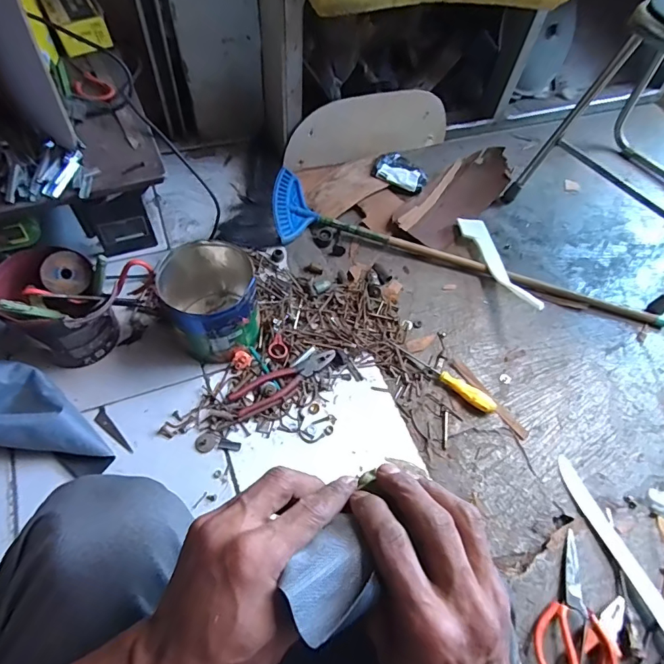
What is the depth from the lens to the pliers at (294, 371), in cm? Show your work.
Edges: (239, 411), (335, 356)
True size parallel to the image plane ≈ 18.9 cm
Size in the image = √((335 - 239)² + (411 - 356)²) = 111 px
Focal length ≈ 440 px
Depth = focal length × true size / size in the image = 440 × 18.9 / 111 = 74.9 cm
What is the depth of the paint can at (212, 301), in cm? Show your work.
Edges: (207, 240), (207, 362)
True size parallel to the image plane ≈ 20.5 cm
Size in the image = 362 - 240 = 122 px
Depth = focal length × true size / size in the image = 440 × 20.5 / 122 = 73.9 cm
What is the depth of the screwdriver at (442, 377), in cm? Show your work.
Edges: (392, 342), (493, 413)
True size parallel to the image plane ≈ 22.6 cm
Size in the image = √((493 - 392)² + (413 - 342)²) = 123 px
Depth = focal length × true size / size in the image = 440 × 22.6 / 123 = 80.8 cm
